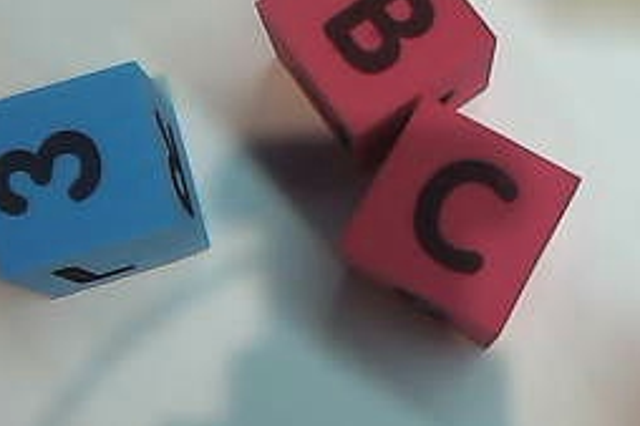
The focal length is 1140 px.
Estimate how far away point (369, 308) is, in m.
0.356
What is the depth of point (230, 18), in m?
0.381
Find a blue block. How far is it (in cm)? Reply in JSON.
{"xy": [79, 162], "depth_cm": 31.5}
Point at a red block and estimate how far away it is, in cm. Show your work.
Pixel: (454, 220)
Edge pixels: (414, 297), (501, 135)
Size in pixels = sqrt((501 - 414)**2 + (297 - 135)**2) = 184 px
Real size ~ 5.1 cm
Distance = focal length * real size / size in pixels = 1140 * 5.1 / 184 = 31.6 cm
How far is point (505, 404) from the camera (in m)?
0.349
